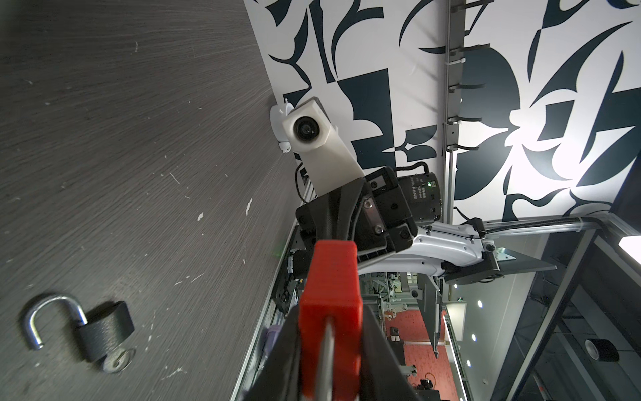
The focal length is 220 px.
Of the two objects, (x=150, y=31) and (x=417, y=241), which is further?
(x=417, y=241)

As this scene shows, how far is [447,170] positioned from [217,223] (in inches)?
24.70

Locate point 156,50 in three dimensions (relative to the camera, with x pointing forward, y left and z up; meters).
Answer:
(0.265, 0.205, 0.157)

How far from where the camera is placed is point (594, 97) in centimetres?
54.8

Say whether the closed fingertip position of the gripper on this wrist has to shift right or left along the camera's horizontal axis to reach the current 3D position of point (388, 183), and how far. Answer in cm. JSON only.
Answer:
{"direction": "right", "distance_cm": 5.4}

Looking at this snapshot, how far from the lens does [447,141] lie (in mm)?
623

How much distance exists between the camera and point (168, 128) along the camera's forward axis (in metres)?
0.268

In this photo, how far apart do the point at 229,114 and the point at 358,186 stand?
0.307 meters

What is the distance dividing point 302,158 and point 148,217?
0.177m

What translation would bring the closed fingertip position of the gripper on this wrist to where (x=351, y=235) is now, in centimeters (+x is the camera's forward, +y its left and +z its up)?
(5.8, -1.7, 2.3)

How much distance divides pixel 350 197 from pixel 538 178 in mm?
795

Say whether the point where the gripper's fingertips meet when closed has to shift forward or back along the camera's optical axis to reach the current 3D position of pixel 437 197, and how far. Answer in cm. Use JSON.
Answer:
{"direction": "forward", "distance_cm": 16.1}

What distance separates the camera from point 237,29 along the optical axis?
0.444 m

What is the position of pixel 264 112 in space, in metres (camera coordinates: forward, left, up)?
(0.512, 0.147, 0.171)

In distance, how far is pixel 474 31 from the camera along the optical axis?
1.671ft

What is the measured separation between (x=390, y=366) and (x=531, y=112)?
0.767 m

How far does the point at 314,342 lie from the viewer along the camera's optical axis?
73mm

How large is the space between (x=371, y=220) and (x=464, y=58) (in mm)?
526

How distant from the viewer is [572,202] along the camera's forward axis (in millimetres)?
701

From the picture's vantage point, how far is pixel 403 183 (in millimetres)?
261

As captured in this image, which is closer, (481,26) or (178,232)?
(178,232)

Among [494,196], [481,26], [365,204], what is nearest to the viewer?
[365,204]

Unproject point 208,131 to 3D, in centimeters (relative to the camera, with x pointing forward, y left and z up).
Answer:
(33.1, 17.8, 8.3)

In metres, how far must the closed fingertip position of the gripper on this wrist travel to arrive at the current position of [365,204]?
0.106

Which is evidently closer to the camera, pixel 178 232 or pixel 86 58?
pixel 86 58

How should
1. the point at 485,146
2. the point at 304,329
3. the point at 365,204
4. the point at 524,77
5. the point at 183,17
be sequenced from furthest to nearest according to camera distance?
the point at 485,146 > the point at 524,77 > the point at 183,17 > the point at 365,204 > the point at 304,329

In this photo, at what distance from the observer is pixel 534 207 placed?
726 millimetres
